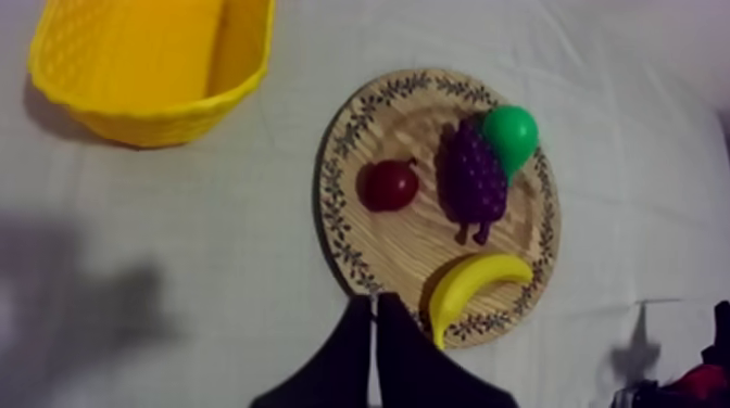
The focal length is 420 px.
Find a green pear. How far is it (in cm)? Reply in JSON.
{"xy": [507, 131], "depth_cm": 44.4}
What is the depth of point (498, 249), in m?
0.48
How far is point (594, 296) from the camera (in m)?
0.55
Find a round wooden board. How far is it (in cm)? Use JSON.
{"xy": [407, 255], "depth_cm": 43.6}
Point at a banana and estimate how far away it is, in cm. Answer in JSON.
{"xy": [454, 287], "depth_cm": 40.9}
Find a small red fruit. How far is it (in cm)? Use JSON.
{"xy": [388, 185], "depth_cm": 39.6}
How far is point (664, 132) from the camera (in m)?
0.73
